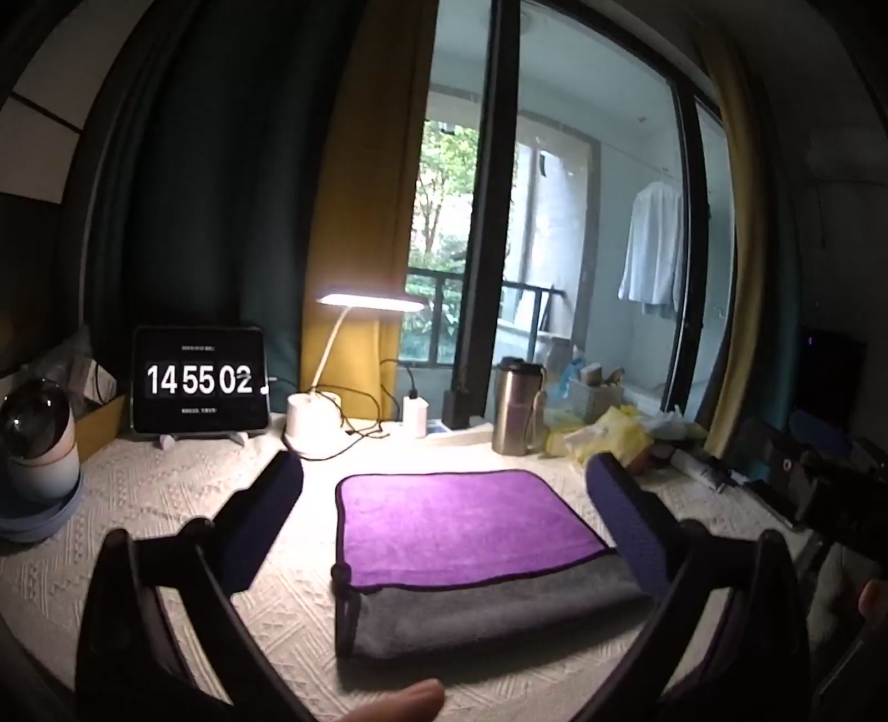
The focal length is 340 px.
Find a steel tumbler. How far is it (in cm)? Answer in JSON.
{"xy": [516, 409], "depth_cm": 54.8}
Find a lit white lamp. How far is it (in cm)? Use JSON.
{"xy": [314, 414], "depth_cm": 51.0}
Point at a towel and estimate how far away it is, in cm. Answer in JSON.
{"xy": [472, 534], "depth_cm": 34.6}
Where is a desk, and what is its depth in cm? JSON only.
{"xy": [183, 500], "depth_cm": 29.3}
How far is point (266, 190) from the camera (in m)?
0.46
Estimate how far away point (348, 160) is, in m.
0.47
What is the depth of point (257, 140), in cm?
41.9
